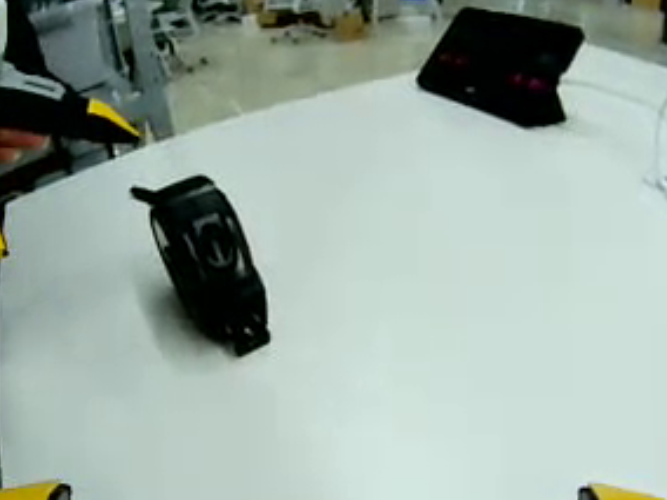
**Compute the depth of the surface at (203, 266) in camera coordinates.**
Maybe 0.274 m.

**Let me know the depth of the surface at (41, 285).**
The surface at (41, 285) sits about 0.363 m away.

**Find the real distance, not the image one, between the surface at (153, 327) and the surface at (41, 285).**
Best guess: 0.136 m.

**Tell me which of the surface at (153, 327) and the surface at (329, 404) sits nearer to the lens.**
That would be the surface at (329, 404).

